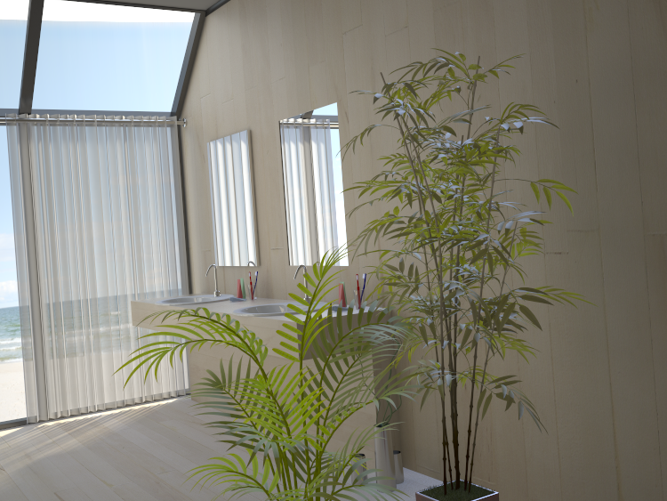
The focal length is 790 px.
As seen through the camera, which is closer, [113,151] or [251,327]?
[251,327]

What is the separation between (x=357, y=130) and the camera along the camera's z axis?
3.97 meters

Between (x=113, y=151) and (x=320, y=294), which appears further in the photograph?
(x=113, y=151)

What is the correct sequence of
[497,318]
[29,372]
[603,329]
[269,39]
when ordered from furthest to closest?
[29,372] > [269,39] > [603,329] > [497,318]

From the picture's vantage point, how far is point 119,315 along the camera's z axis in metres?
5.70

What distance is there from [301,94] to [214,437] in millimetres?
2072

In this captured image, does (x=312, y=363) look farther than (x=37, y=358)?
No

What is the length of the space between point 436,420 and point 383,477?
1321 mm

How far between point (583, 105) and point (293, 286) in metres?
2.34

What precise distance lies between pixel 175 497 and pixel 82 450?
121cm

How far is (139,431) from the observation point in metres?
5.01

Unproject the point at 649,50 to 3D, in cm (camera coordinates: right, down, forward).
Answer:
(103, -65, 252)

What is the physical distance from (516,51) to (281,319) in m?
1.60

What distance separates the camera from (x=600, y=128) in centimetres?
271

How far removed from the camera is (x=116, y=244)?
5678 millimetres

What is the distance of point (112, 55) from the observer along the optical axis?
606 inches

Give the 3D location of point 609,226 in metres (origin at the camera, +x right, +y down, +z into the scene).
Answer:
(0.96, -0.08, 2.71)

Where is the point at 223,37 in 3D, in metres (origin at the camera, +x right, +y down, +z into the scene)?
(-0.73, -1.42, 5.24)

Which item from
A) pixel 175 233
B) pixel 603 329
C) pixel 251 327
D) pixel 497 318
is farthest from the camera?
pixel 175 233

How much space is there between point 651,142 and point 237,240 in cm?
318

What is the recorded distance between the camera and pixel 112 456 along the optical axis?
14.7 ft

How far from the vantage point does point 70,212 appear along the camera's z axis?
548 centimetres

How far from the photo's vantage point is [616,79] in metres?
2.63
